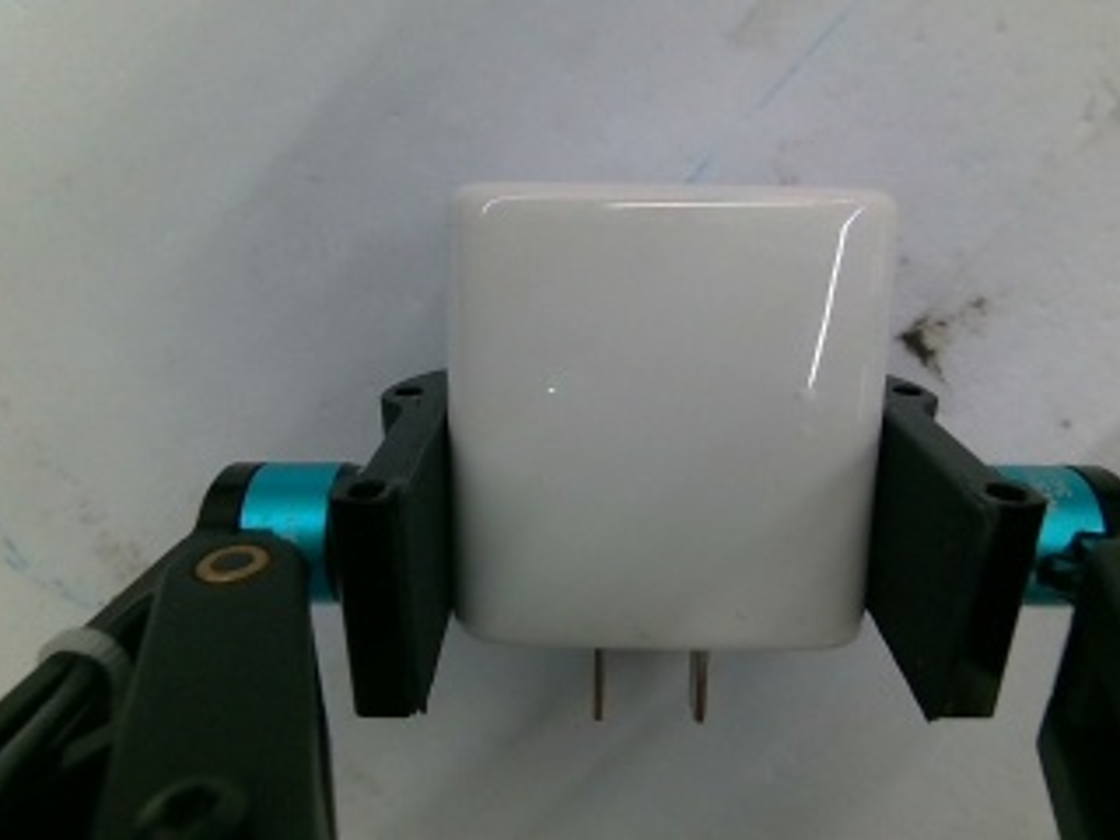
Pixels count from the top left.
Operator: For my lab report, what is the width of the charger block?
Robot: around 1.6 inches
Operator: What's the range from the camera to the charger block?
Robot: around 2.8 inches
